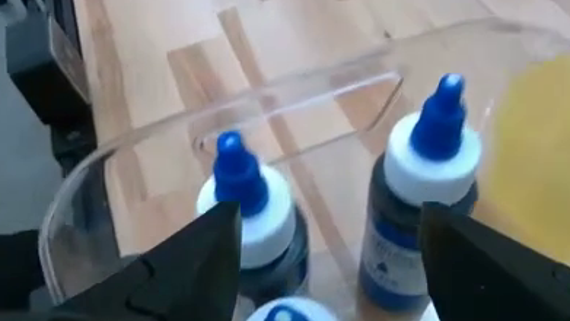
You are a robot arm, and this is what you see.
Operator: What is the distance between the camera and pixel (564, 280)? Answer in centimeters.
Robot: 6.8
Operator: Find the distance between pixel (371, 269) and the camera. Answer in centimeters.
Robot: 18.8
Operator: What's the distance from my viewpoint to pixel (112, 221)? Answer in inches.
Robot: 9.6
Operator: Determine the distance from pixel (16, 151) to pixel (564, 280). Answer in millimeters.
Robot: 1561
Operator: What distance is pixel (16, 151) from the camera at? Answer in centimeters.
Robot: 139.0
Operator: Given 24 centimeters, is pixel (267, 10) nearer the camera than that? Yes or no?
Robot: No.
